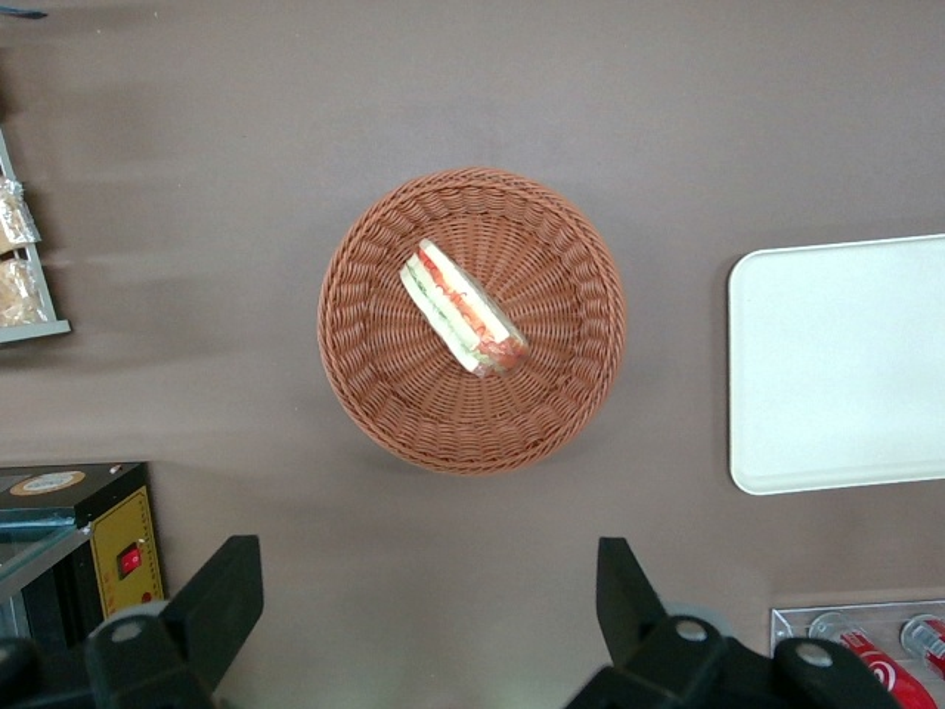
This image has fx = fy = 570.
### Does the wicker basket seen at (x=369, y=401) sit on the left-hand side of the gripper in this picture? Return JSON.
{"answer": true}

### distance camera the wicker basket
In metres, please. Return JSON.
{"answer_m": 0.578}

